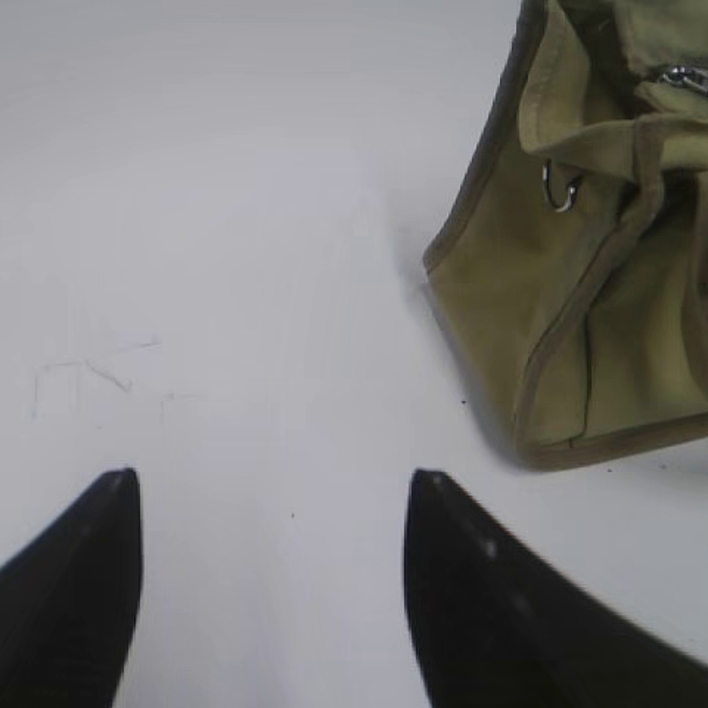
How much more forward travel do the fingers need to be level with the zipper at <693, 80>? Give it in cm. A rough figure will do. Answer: 19 centimeters
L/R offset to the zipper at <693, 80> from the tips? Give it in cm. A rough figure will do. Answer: right: 16 centimeters
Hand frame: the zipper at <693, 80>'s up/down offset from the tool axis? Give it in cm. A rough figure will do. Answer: up: 6 centimeters
